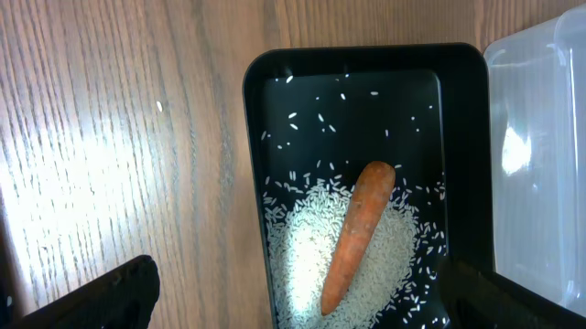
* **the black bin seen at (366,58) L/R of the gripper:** Right
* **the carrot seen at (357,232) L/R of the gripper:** Right
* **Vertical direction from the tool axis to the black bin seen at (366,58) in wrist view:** Up
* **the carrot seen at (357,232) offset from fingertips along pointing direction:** 4.3 inches
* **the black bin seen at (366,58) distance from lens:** 8.6 inches
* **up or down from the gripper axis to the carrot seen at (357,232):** Down
